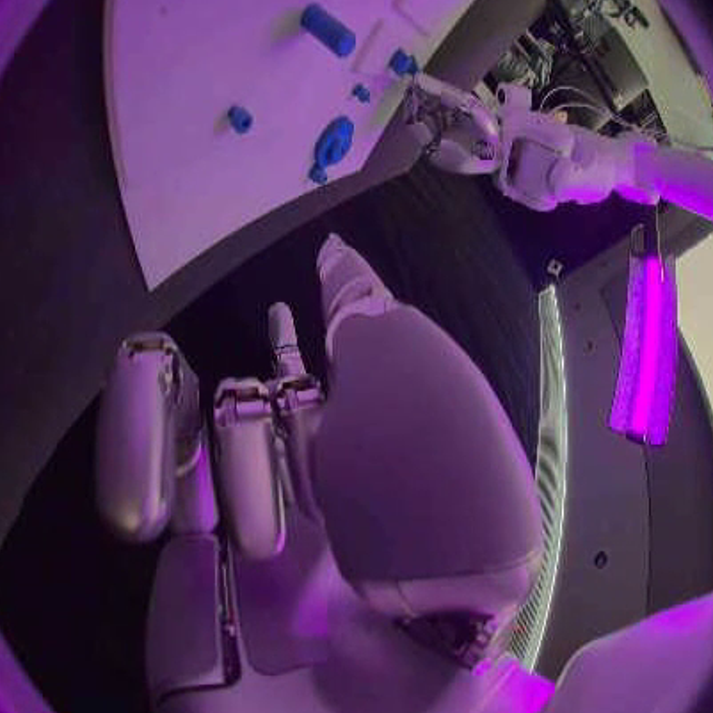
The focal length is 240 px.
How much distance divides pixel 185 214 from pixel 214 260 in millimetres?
110

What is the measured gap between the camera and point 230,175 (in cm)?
16.7

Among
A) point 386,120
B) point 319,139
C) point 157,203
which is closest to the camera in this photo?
point 157,203

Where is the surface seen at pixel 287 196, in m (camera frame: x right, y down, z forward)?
(-0.091, -0.170, 0.282)

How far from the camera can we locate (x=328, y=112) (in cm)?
20.4

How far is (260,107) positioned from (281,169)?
3.70 inches

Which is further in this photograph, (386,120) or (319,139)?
(386,120)

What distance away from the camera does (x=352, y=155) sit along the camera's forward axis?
1.122 ft

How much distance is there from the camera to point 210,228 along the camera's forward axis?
7.87 inches

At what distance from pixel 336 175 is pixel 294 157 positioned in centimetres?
15.1

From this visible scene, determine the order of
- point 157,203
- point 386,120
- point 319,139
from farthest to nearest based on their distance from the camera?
point 386,120 > point 319,139 > point 157,203

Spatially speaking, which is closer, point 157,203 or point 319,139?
point 157,203

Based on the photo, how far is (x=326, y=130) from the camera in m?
0.227

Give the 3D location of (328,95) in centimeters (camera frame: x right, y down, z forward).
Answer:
(-2.6, -20.6, 18.1)

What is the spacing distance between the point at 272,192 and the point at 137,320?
0.195m

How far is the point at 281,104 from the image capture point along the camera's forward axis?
147 millimetres

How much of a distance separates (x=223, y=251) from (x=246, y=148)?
13.1cm

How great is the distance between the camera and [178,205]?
0.140 meters

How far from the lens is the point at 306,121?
19.1 cm

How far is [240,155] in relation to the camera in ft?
0.523

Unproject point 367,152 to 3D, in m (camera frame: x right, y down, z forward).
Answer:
(0.021, -0.293, 0.369)

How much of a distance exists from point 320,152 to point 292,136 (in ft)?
0.196
